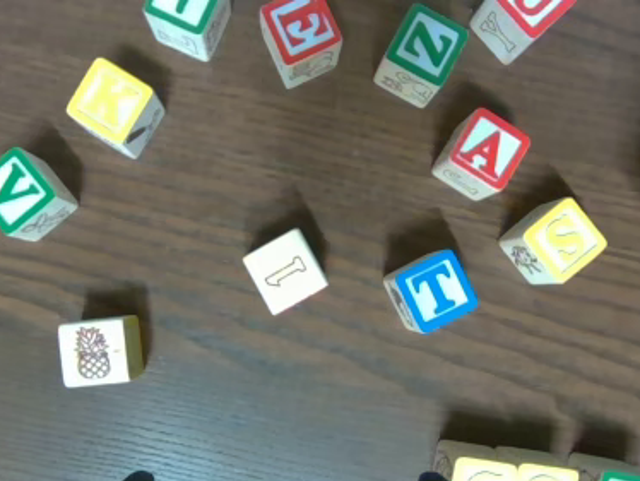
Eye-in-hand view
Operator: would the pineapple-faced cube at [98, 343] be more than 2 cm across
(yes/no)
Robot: Yes.
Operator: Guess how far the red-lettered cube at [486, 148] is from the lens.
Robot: 25.5 cm.
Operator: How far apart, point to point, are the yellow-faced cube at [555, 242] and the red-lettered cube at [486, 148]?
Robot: 5.4 cm.
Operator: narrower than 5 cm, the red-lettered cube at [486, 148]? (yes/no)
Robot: Yes.
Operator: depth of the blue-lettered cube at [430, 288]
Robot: 25.6 cm.
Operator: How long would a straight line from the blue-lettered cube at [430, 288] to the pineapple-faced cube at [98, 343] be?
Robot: 15.5 cm.
